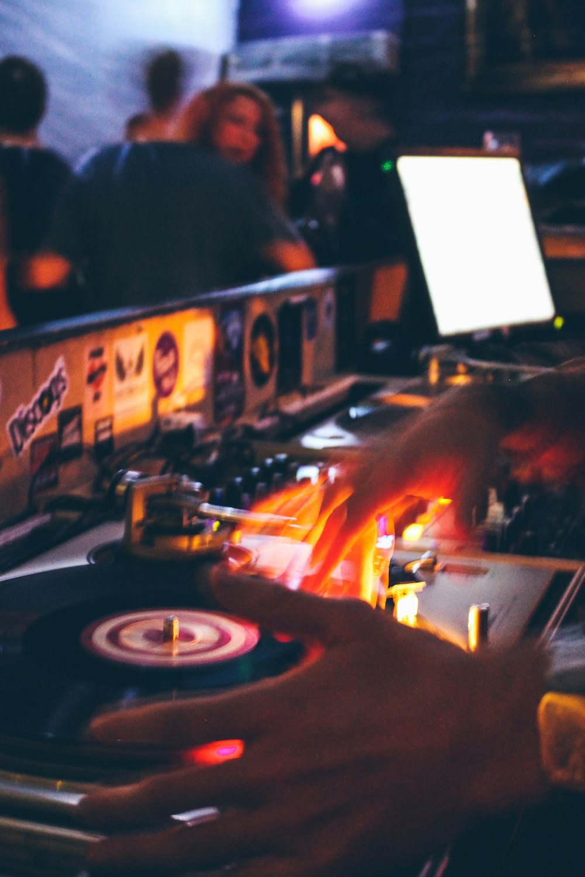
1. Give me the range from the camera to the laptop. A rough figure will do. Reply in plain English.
The depth is 1.54 meters.
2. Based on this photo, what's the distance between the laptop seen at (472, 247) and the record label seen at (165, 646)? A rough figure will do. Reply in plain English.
The distance is about 0.84 meters.
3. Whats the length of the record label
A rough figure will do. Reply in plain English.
About 0.10 meters.
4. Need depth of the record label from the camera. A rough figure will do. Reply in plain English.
Its depth is about 0.82 meters.
